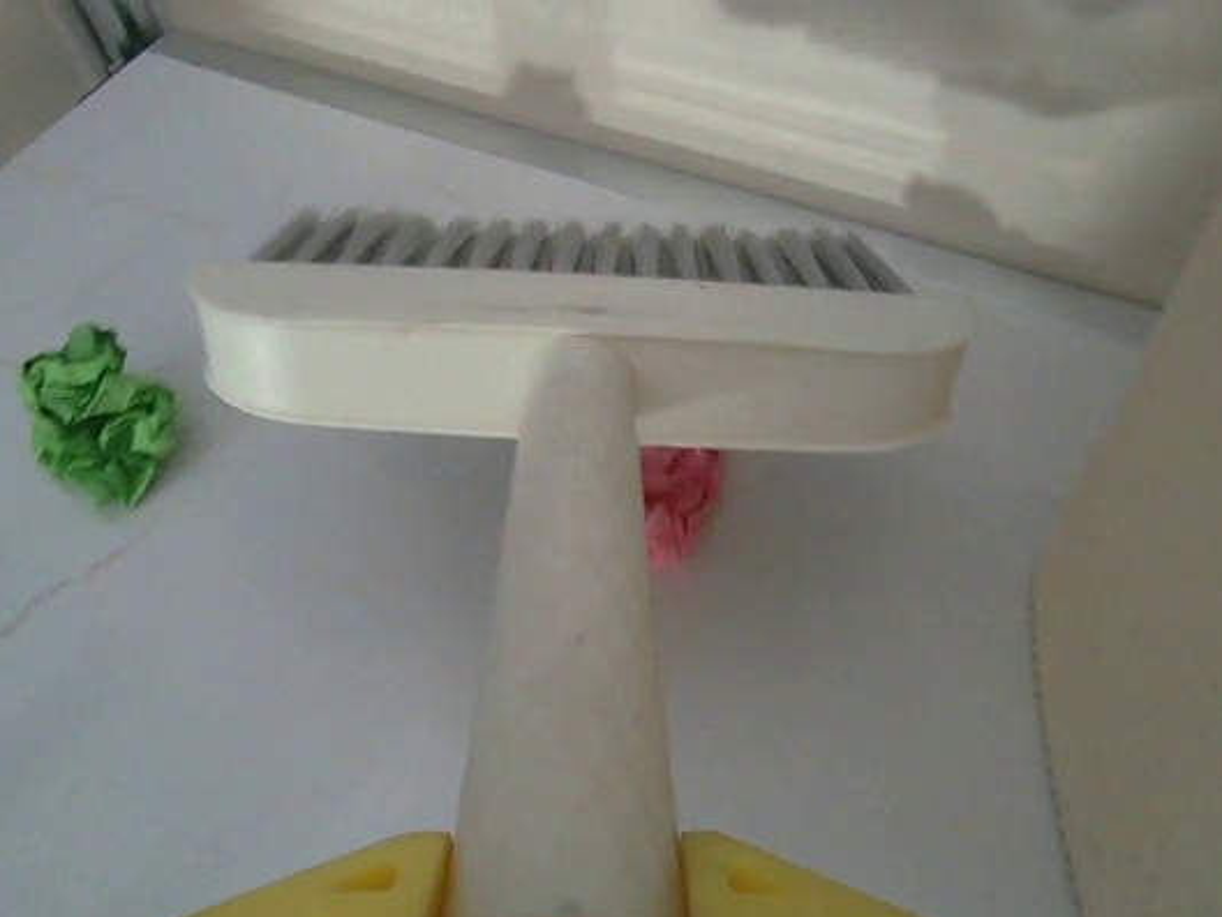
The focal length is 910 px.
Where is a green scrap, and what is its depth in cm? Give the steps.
Location: (102, 414)
Opposite edges: (38, 356), (156, 479)
Apparent size = √((156 - 38)² + (479 - 356)²) = 170 px
Actual size ≈ 5.2 cm
Distance = focal length × actual size / apparent size = 910 × 5.2 / 170 = 27.8 cm
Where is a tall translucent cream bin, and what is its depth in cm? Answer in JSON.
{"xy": [1176, 601], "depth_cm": 16.7}
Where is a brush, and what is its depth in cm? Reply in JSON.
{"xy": [576, 356], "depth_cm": 15.6}
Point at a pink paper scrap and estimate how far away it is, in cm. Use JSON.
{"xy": [680, 500], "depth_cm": 26.9}
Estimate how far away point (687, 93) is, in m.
0.354
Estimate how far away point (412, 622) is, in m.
0.274
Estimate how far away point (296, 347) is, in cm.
16.7
